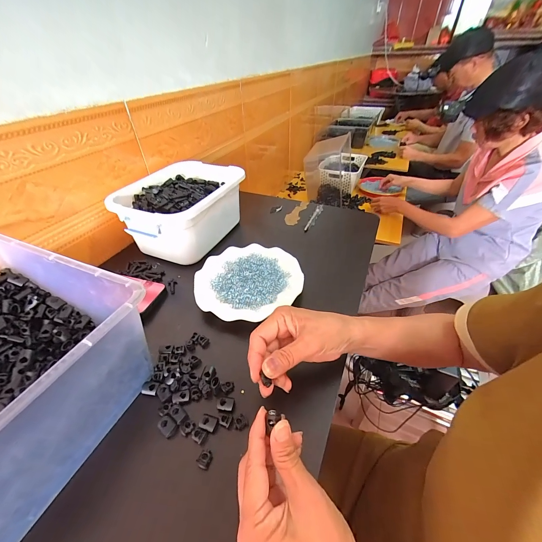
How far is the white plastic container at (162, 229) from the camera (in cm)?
55.0
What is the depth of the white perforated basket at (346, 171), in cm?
131.3
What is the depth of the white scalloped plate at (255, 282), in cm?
45.4
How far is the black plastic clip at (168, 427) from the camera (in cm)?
29.2
